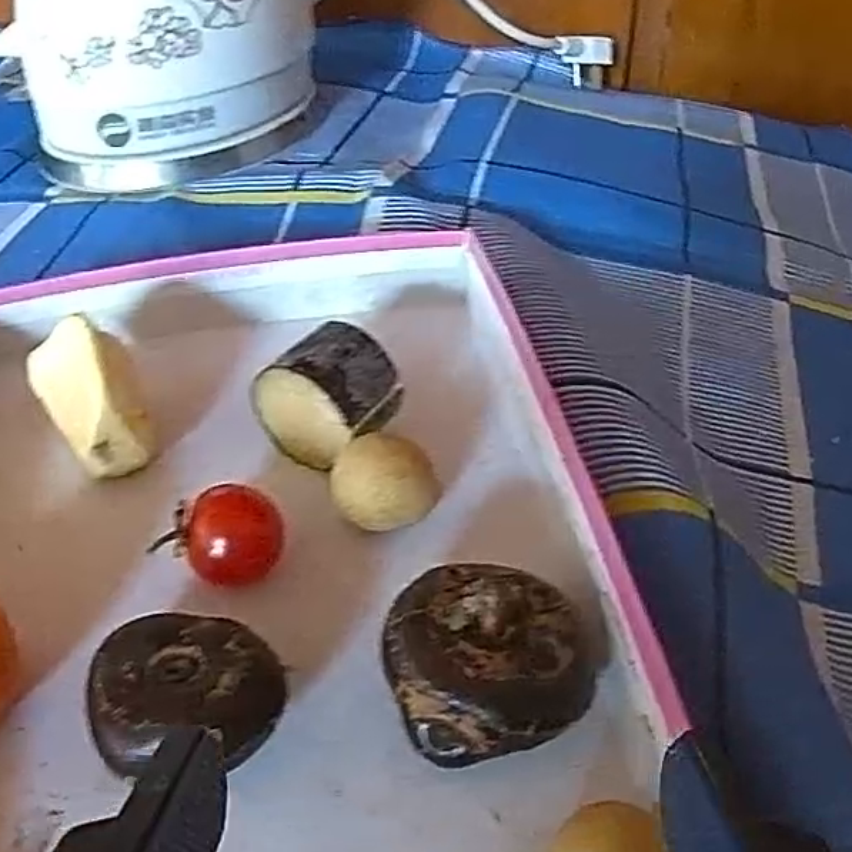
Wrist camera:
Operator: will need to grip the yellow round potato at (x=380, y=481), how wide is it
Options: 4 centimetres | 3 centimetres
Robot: 3 centimetres
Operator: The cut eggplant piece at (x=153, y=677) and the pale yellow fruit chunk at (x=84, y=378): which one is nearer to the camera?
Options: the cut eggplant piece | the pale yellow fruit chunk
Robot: the cut eggplant piece
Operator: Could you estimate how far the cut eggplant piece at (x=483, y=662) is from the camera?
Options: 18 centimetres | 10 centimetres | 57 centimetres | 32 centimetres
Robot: 18 centimetres
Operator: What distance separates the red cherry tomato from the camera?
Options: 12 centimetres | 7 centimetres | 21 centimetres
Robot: 21 centimetres
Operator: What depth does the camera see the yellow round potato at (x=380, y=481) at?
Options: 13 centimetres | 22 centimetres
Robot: 22 centimetres
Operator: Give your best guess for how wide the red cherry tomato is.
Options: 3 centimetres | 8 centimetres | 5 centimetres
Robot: 3 centimetres
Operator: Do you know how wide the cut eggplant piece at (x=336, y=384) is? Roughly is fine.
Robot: 4 centimetres.
